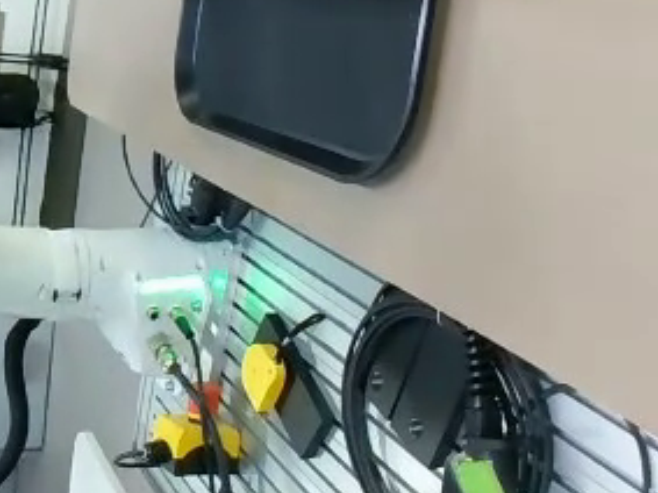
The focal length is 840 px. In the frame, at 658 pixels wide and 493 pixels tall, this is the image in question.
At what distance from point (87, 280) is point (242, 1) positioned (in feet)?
1.366

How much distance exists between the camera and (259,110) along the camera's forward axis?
2.033 ft

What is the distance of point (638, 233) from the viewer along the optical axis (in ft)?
1.130

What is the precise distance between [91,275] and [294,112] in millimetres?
446

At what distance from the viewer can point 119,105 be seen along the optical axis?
0.896 m

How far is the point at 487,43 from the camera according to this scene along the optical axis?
0.421 m

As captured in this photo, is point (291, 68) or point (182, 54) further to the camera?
point (182, 54)

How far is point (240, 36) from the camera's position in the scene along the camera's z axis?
0.646 metres

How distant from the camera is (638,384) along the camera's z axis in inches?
13.44

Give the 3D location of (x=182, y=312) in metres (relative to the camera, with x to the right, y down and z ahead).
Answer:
(-0.169, 0.077, 0.967)

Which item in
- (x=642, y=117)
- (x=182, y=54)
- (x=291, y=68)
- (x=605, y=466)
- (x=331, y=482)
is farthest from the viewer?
(x=331, y=482)

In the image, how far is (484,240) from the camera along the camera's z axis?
42.2 cm

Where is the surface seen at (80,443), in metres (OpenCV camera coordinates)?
(-0.383, 0.309, 1.250)

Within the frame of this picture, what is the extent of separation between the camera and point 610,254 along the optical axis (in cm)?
35.6

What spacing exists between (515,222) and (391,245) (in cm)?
9.8

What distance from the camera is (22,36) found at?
402.9 centimetres

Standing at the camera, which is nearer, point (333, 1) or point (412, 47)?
point (412, 47)

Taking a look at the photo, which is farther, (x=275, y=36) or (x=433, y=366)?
(x=433, y=366)

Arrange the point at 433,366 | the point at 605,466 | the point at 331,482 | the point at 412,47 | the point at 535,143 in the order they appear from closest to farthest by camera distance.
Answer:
the point at 535,143, the point at 412,47, the point at 605,466, the point at 433,366, the point at 331,482

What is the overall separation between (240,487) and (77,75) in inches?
21.92

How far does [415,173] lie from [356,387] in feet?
1.024

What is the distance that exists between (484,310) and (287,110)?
9.20 inches

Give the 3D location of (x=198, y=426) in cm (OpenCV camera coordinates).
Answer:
(-14.2, 20.2, 91.8)
